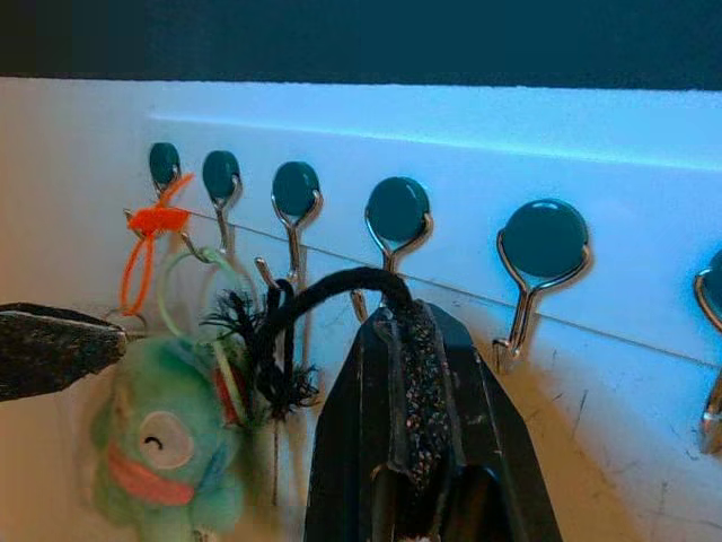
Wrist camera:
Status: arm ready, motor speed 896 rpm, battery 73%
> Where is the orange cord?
The orange cord is hanging on the leftmost hook.
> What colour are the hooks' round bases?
The round bases are dark teal.
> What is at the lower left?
A one-eyed plush toy
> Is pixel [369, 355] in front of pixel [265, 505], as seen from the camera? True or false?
True
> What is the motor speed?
The motor speed is 896 rpm.
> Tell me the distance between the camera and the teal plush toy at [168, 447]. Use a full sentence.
The depth of the teal plush toy at [168, 447] is 16.5 cm.
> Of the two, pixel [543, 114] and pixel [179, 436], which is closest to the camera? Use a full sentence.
Depth-wise, of pixel [543, 114] and pixel [179, 436], the nearer is pixel [543, 114].
